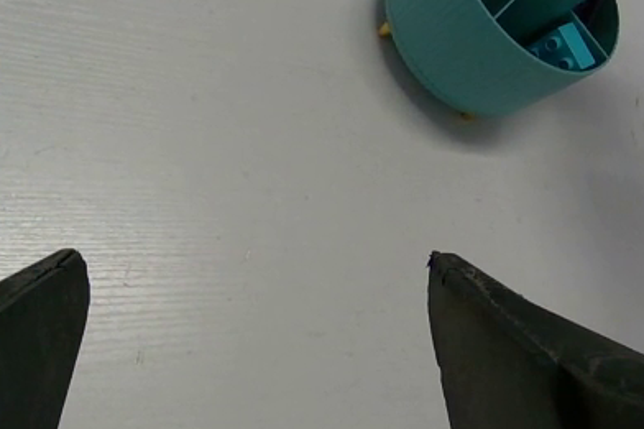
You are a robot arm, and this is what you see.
- How far must the end effector move forward until its tips are level with the teal bowl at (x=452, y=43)?
- 255 mm forward.
- L/R offset to the teal bowl from the tips?
- 115 mm to the right, more or less.
